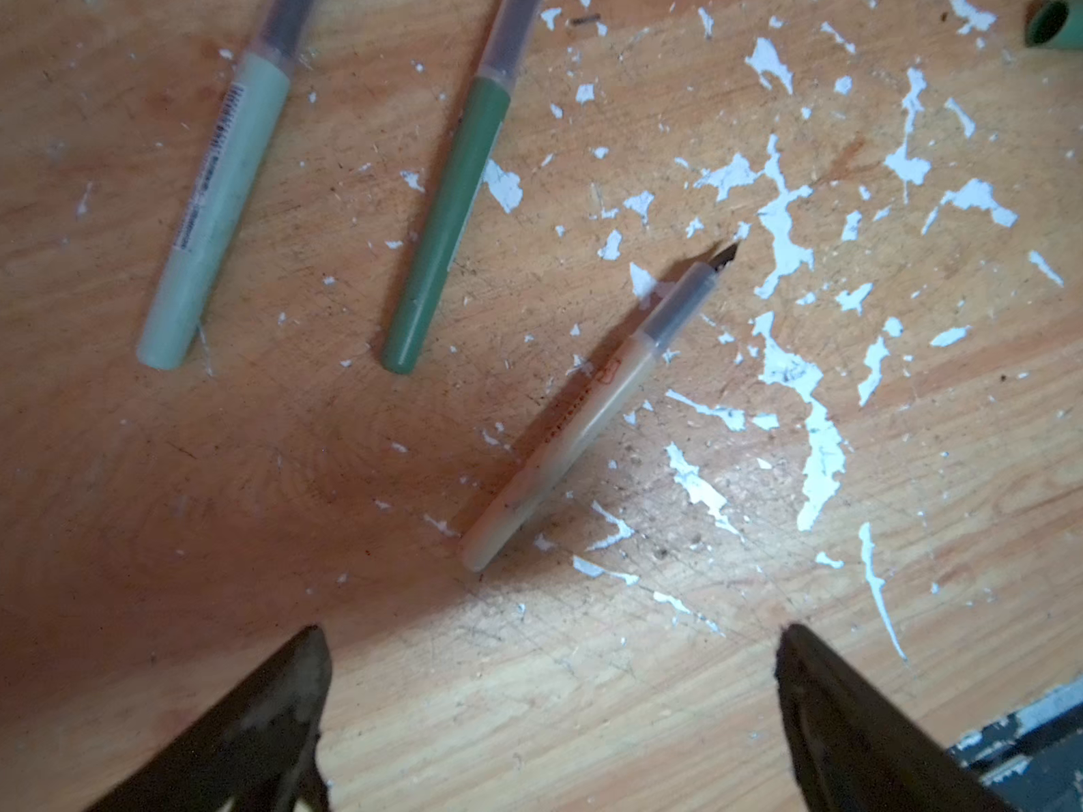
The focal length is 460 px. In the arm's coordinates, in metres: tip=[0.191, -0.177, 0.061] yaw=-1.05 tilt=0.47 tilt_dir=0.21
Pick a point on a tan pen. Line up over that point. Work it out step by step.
Tan pen: pixel (585, 411)
Spot straight below the gripper: (521, 556)
Gap right in the picture: about 0.018 m
Gap up in the picture: about 0.044 m
Picture right, in the arm's axes = (cos(yaw), sin(yaw)) = (cos(-1.05), sin(-1.05)) = (0.498, -0.867)
Picture up, in the arm's axes = (-sin(yaw), cos(yaw)) = (0.867, 0.498)
Move = gap right * picture right + gap up * picture up = 0.018 * (0.498, -0.867) + 0.044 * (0.867, 0.498) = (0.047, 0.006) m
New position = tip + move = (0.191, -0.177) + (0.047, 0.006) = (0.238, -0.171) m
Length of the move = sqrt(0.047^2 + 0.006^2) = 0.047 m
Lined up to begin with (within 0.02 m)? 0.047 >= 0.02, so no
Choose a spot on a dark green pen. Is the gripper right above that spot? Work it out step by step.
Dark green pen: pixel (449, 220)
Spot straight below the gripper: (521, 556)
Gap right in the picture: about -0.021 m
Gap up in the picture: about 0.094 m
Picture right, in the arm's axes = (cos(yaw), sin(yaw)) = (cos(-1.05), sin(-1.05)) = (0.498, -0.867)
Picture up, in the arm's axes = (-sin(yaw), cos(yaw)) = (0.867, 0.498)
Move = gap right * picture right + gap up * picture up = -0.021 * (0.498, -0.867) + 0.094 * (0.867, 0.498) = (0.071, 0.065) m
New position = tip + move = (0.191, -0.177) + (0.071, 0.065) = (0.262, -0.112) m
Length of the move = sqrt(0.071^2 + 0.065^2) = 0.096 m
Lined up (within 0.02 m)? 0.096 >= 0.02, so no
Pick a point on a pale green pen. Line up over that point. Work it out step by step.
Pale green pen: pixel (213, 206)
Spot straight below the gripper: (521, 556)
Gap right in the picture: about -0.081 m
Gap up in the picture: about 0.095 m
Picture right, in the arm's axes = (cos(yaw), sin(yaw)) = (cos(-1.05), sin(-1.05)) = (0.498, -0.867)
Picture up, in the arm's axes = (-sin(yaw), cos(yaw)) = (0.867, 0.498)
Move = gap right * picture right + gap up * picture up = -0.081 * (0.498, -0.867) + 0.095 * (0.867, 0.498) = (0.042, 0.118) m
New position = tip + move = (0.191, -0.177) + (0.042, 0.118) = (0.233, -0.059) m
Length of the move = sqrt(0.042^2 + 0.118^2) = 0.125 m
Lined up to begin with (within 0.02 m)? 0.125 >= 0.02, so no
